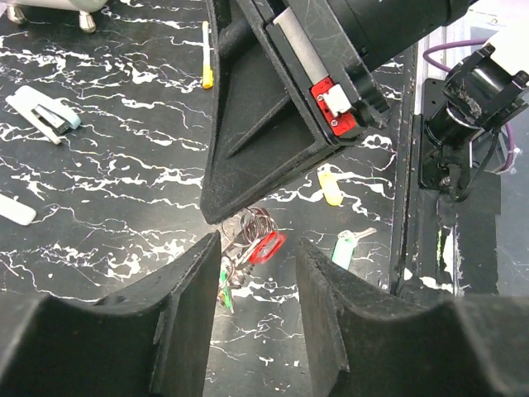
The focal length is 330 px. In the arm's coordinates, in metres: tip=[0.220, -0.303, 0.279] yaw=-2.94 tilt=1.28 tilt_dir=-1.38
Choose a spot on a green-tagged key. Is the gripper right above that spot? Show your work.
Green-tagged key: pixel (348, 241)
Spot straight below the gripper: (247, 304)
Offset right in the image ~ 0.128 m
Offset up in the image ~ 0.078 m
Image right, in the arm's axes = (cos(yaw), sin(yaw)) = (cos(-2.94), sin(-2.94)) = (-0.980, -0.200)
Image up, in the arm's axes = (-sin(yaw), cos(yaw)) = (0.200, -0.980)
Move = offset right * image right + offset up * image up = 0.128 * (-0.980, -0.200) + 0.078 * (0.200, -0.980) = (-0.110, -0.102) m
Goal = tip + move = (0.220, -0.303) + (-0.110, -0.102) = (0.110, -0.405) m
Length of the move = sqrt((-0.110)**2 + (-0.102)**2) = 0.150 m
Lined up (within 0.02 m)? 0.150 >= 0.02, so no
